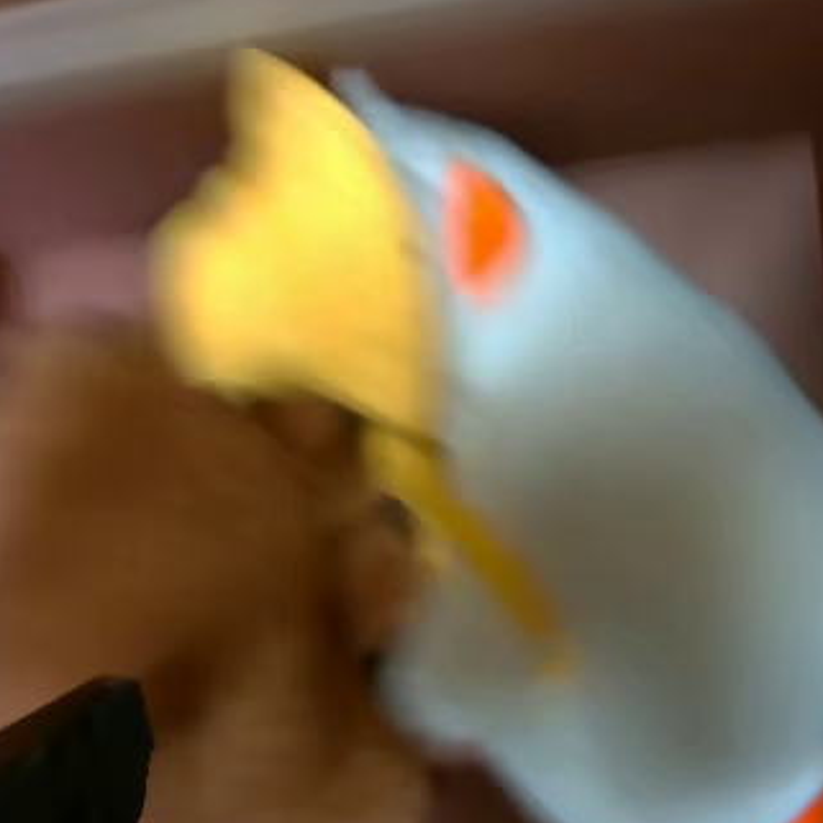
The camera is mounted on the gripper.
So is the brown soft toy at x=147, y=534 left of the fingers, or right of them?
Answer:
left
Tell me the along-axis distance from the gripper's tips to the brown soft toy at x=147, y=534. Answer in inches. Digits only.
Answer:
1.2
